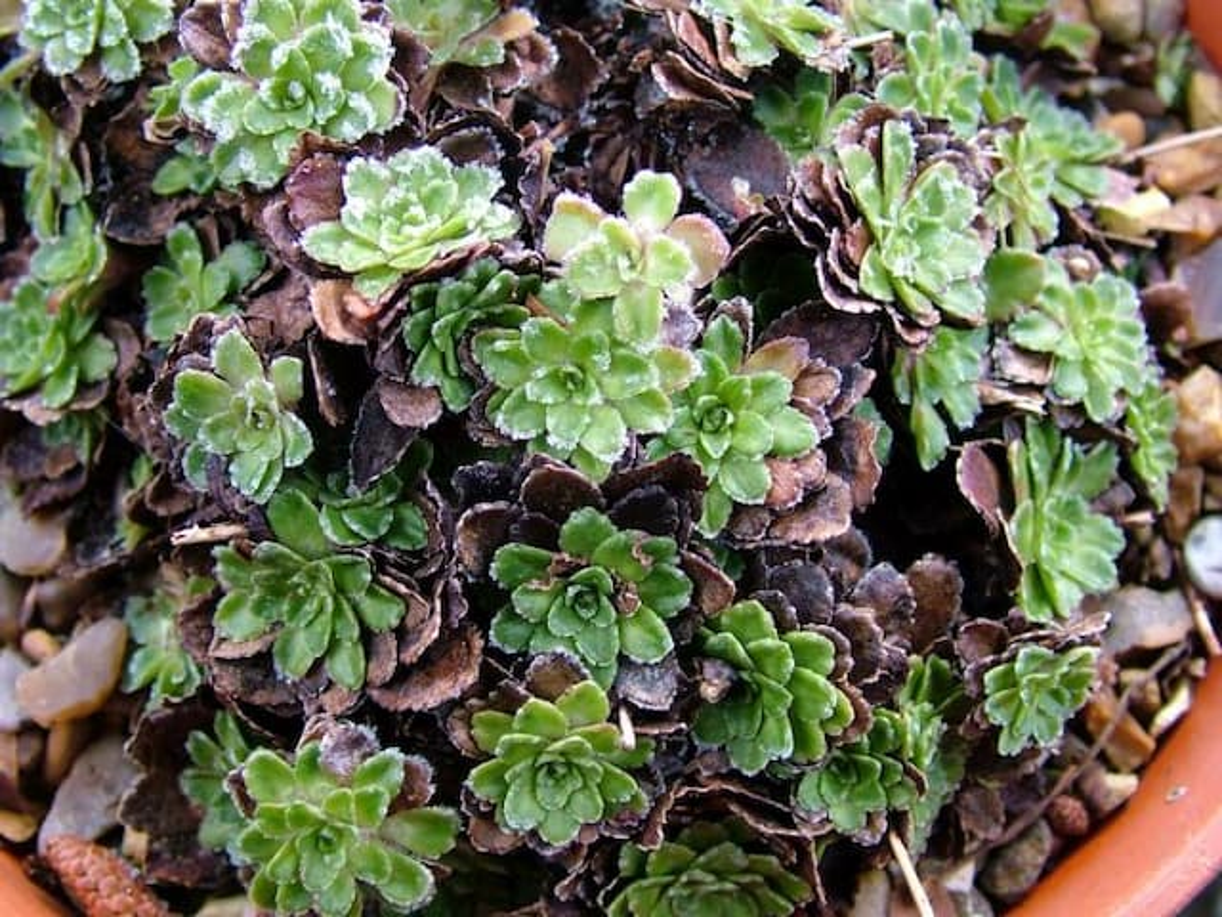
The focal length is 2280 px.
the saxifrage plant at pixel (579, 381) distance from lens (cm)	24.5
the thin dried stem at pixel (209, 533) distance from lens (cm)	25.5
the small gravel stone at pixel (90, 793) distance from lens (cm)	28.7
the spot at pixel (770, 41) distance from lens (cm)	26.6
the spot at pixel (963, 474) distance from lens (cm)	26.7
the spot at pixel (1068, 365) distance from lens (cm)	27.7
